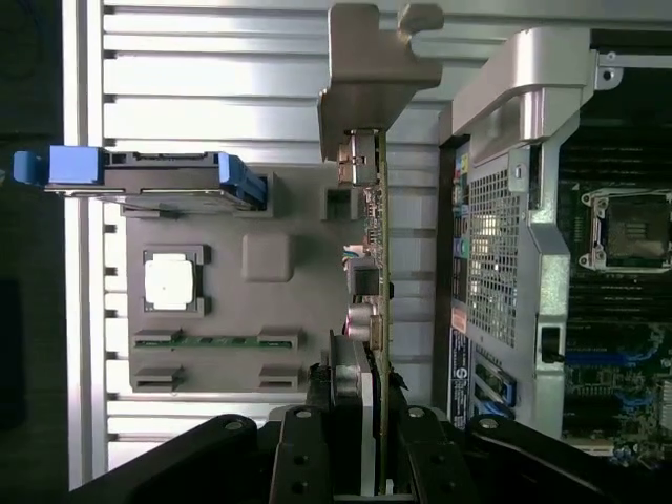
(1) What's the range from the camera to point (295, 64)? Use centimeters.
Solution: Approximately 37.7 centimeters.
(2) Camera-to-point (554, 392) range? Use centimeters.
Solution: Point (554, 392) sits about 22.2 centimeters away.
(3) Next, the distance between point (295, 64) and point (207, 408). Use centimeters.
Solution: It's about 33.1 centimeters.
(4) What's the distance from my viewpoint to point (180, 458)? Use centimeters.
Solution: About 8.5 centimeters from the camera.
